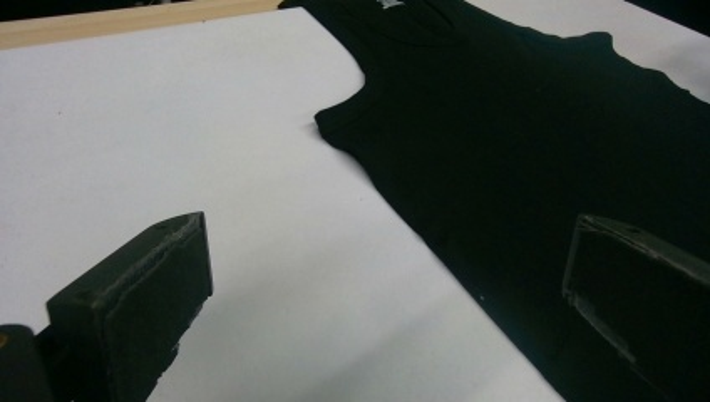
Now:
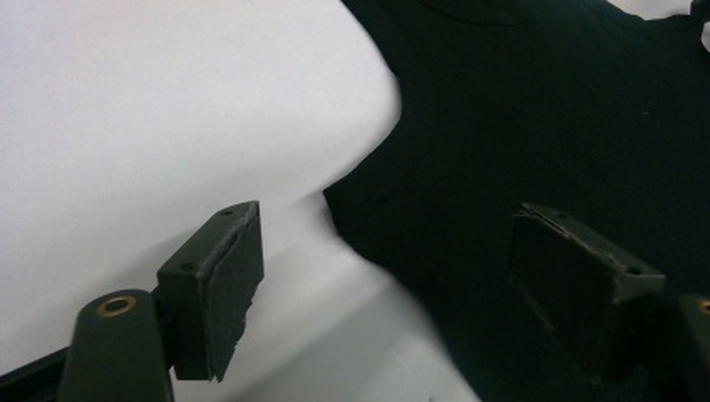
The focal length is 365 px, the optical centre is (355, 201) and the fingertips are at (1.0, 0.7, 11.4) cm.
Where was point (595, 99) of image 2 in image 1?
[502, 84]
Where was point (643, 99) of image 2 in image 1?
[541, 83]
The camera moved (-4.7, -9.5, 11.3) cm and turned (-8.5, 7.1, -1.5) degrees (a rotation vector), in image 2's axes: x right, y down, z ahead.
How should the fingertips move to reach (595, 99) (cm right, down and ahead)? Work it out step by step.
Same point in image 1: (502, 84)
Lens distortion: small
Without the rotation = (502, 84) rotated by (8.5, -7.1, 1.5) degrees = (462, 31)
Disparity in x = 462 − 595 = -133 px
Pixels from centre = 462 − 355 = 107 px
Depth = (focal length × move right − pixels from centre × move ahead) / disparity = (365 × (-4.7) − 107 × 11.3) / (-133) = (-1715.5 − 1209.1) / (-133) = -2924.6 / (-133) = 22.0 cm
Right of the camera = (x − centre x) × depth / focal length = (595 − 355) × 22.0 / 365 = 14.5 cm
Down from the camera = (y − centre y) × depth / focal length = (99 − 201) × 22.0 / 365 = -6.1 cm
Offset = (right, down, depth) − fingertips = (14.5, -6.1, 22.0) − (1.0, 0.7, 11.4) = (13.5, -6.8, 10.6) cm
Between the fingers? no
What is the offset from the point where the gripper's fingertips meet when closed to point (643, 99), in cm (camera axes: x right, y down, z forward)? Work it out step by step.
Same point in image 1: (541, 83)
Lens distortion: small
Without the rotation = (541, 83) rotated by (8.5, -7.1, 1.5) degrees = (500, 33)
Disparity in x = 500 − 643 = -143 px
Pixels from centre = 500 − 355 = 145 px
Depth = (focal length × move right − pixels from centre × move ahead) / disparity = (365 × (-4.7) − 145 × 11.3) / (-143) = (-1715.5 − 1638.5) / (-143) = -3354 / (-143) = 23.5 cm
Right of the camera ≈ 18.8 cm
Down from the camera ≈ -6.6 cm
Offset = (right, down, depth) − fingertips = (18.8, -6.6, 23.5) − (1.0, 0.7, 11.4) = (17.8, -7.3, 12.1) cm
Between the fingers? no
